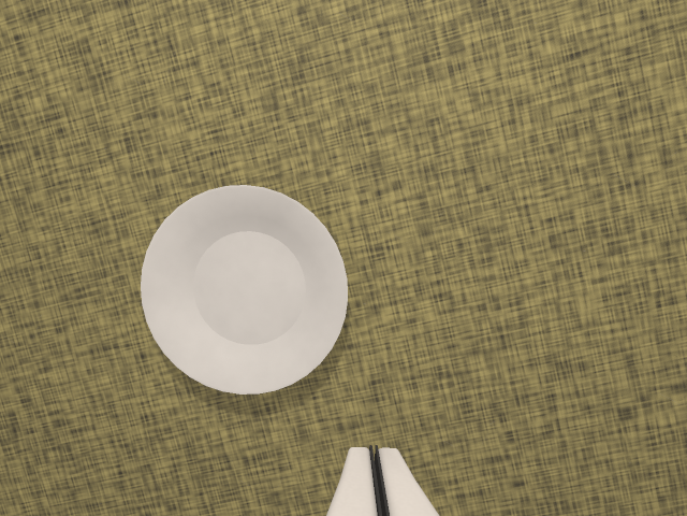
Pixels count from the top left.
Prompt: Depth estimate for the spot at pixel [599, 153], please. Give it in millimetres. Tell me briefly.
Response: 367mm, roughly.

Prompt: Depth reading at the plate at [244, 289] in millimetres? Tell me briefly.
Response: Around 396mm.

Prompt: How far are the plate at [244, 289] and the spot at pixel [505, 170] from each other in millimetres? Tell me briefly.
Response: That's roughly 291mm.

